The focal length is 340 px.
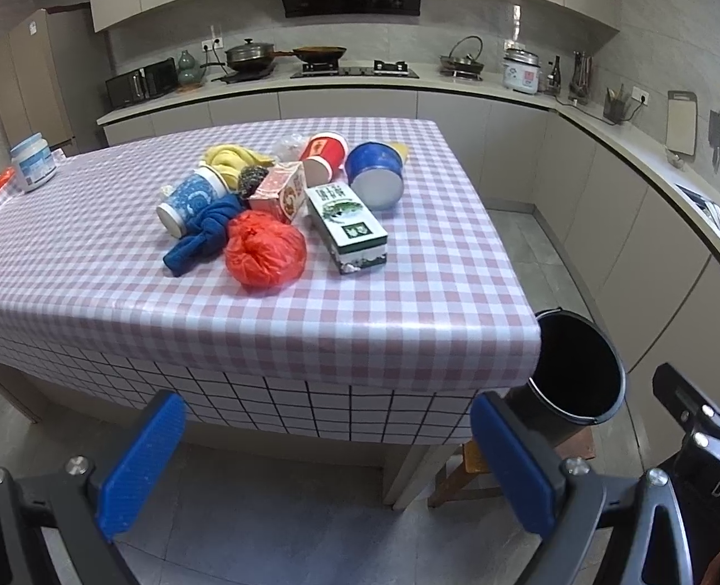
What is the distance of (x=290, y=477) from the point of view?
3.154 ft

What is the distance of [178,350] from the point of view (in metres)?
0.303

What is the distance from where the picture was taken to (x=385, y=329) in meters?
0.292

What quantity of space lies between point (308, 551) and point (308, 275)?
90.7 cm

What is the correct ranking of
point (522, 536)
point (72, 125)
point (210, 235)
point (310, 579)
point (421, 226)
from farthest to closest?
point (72, 125) → point (522, 536) → point (310, 579) → point (421, 226) → point (210, 235)

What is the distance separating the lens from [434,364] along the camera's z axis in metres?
0.295

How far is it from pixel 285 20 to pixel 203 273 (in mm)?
2289

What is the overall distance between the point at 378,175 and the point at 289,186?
0.366 ft

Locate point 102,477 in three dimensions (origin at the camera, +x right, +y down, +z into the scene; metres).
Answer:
(-0.060, 0.045, 0.055)

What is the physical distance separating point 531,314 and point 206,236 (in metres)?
0.353

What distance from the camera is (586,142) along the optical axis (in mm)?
1341

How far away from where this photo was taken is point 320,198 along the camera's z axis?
38.1 centimetres

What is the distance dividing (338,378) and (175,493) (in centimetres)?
99.2

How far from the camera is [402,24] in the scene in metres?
1.735

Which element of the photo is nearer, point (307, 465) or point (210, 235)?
point (210, 235)

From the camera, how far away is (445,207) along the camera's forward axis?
44.9cm

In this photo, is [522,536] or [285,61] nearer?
[522,536]

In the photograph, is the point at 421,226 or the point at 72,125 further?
the point at 72,125

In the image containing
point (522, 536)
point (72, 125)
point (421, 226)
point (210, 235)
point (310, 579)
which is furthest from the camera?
point (72, 125)

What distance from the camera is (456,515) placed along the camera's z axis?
0.874 meters

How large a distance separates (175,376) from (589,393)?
723 mm

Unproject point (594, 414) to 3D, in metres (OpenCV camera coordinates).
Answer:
(0.449, 0.223, 0.501)

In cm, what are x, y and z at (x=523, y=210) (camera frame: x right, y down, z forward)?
(113.2, -55.8, 209.9)
